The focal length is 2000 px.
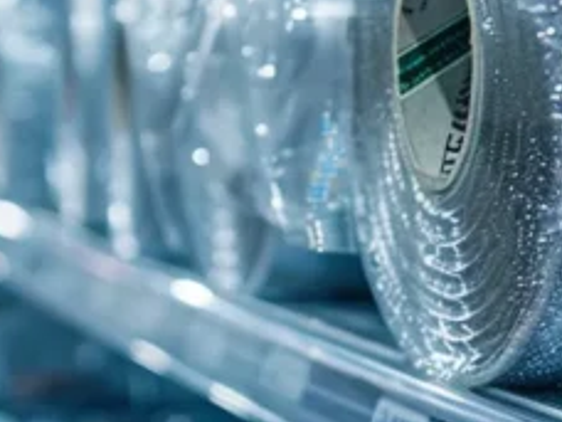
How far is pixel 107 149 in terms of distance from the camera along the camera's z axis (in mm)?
1760

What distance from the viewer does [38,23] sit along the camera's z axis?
6.37 ft

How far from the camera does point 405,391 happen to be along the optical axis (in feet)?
3.44

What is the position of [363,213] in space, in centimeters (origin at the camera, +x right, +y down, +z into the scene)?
(5, 0, 118)

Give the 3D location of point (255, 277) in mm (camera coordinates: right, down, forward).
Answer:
(-18, 44, 1349)

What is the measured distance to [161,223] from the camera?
1.60 metres

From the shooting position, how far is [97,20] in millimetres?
1728

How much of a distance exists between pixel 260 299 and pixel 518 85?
0.44 metres

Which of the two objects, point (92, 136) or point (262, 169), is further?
point (92, 136)

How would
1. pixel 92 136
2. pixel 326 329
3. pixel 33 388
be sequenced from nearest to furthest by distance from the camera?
pixel 326 329 → pixel 92 136 → pixel 33 388

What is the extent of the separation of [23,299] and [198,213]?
1.28m

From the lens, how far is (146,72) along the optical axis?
5.13ft

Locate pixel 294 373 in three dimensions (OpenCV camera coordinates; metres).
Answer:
(0.01, 0.10, 1.21)

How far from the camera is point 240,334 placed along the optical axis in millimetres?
1303

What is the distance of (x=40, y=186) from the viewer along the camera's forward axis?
2081mm

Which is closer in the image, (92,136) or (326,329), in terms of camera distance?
(326,329)

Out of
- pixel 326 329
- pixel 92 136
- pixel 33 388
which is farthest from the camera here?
pixel 33 388

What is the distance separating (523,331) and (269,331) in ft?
1.13

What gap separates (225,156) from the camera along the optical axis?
4.57 feet

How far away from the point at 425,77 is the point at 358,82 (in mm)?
131

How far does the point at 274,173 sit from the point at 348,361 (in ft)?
0.67

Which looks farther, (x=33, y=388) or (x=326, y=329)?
(x=33, y=388)

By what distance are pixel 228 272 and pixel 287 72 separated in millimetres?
185
